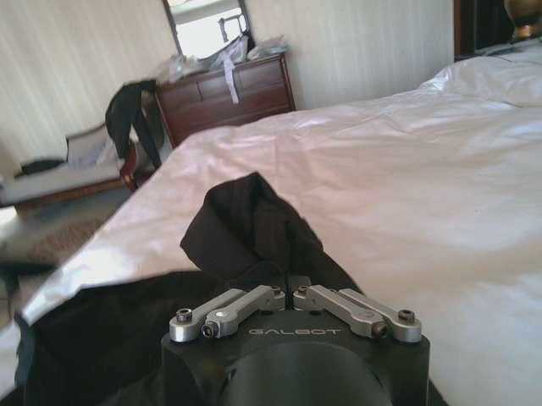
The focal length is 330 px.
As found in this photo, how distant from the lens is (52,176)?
298.0 centimetres

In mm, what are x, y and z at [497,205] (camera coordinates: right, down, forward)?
(312, 0, 445)

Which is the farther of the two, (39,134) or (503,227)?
(39,134)

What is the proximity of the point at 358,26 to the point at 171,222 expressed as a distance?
313.1 cm

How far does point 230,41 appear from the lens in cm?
280.1

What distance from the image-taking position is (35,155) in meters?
3.59

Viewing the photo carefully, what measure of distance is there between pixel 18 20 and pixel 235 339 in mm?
4143

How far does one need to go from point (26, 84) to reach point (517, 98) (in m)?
4.03

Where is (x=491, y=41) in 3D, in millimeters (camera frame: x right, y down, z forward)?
(1970, -1442, 2885)

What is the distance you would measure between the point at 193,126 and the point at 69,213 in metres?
1.48

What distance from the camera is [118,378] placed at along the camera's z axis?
29.7cm

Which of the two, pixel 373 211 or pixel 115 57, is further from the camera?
pixel 115 57

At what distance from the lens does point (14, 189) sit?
2981mm

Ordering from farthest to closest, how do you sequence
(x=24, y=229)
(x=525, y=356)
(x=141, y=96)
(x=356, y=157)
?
(x=24, y=229)
(x=141, y=96)
(x=356, y=157)
(x=525, y=356)

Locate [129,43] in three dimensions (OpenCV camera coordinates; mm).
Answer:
(-1307, -1542, 3137)

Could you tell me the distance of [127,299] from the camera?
0.40m

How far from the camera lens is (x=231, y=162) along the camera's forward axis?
0.98m

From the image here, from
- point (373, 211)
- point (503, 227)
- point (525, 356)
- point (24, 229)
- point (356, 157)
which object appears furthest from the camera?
point (24, 229)

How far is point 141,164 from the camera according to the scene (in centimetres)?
291.0

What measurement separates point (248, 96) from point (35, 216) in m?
2.50

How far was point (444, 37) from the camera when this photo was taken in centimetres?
309.0

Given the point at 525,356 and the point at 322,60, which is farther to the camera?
the point at 322,60

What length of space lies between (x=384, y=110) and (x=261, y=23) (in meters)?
2.38
